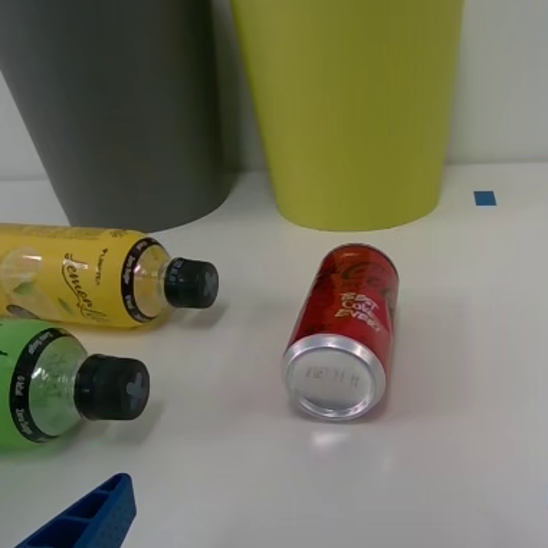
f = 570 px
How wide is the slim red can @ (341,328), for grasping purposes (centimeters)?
5.0 centimeters
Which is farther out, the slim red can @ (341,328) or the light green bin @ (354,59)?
The light green bin
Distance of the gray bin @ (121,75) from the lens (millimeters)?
431 millimeters
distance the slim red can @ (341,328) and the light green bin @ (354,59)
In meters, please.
0.235 meters
